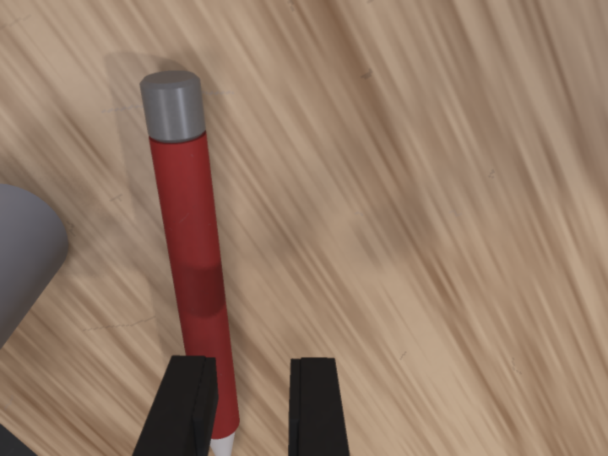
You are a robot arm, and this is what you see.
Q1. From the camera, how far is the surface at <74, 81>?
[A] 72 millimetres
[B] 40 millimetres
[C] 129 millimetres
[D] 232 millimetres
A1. [C]

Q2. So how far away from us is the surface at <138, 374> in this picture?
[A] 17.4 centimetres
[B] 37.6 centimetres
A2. [A]

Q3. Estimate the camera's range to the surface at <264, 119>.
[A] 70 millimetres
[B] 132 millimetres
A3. [B]

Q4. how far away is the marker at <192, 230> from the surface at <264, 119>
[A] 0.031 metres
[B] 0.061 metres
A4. [A]

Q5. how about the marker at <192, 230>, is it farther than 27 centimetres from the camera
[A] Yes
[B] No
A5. [B]

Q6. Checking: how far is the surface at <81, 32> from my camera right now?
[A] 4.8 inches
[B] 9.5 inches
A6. [A]

